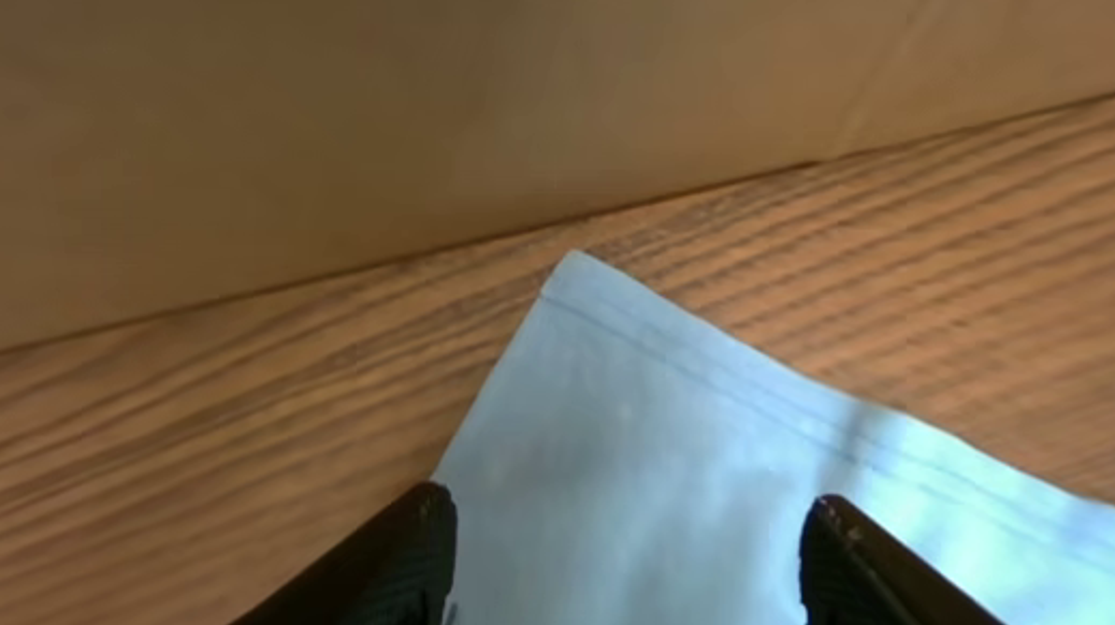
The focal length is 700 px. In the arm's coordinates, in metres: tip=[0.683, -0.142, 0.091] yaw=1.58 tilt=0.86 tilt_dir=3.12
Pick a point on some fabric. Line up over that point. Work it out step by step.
Fabric: at (647, 452)
Going straight down, the gripper lands at: (619, 542)
Gap right in the picture ≈ 0.007 m
Gap up in the picture ≈ 0.022 m
Picture right, in the arm's axes = (cos(yaw), sin(yaw)) = (cos(1.58), sin(1.58)) = (-0.009, 1.000)
Picture up, in the arm's axes = (-sin(yaw), cos(yaw)) = (-1.000, -0.009)
Move = gap right · picture right + gap up · picture up = 0.007 · (-0.009, 1.000) + 0.022 · (-1.000, -0.009) = (-0.022, 0.007) m
Target = tip + move = (0.683, -0.142) + (-0.022, 0.007) = (0.661, -0.135) m
Distance to move = √((-0.022)² + 0.007²) = 0.023 m
Lined up before moving (within 0.02 m)? 0.023 ≥ 0.02, so no
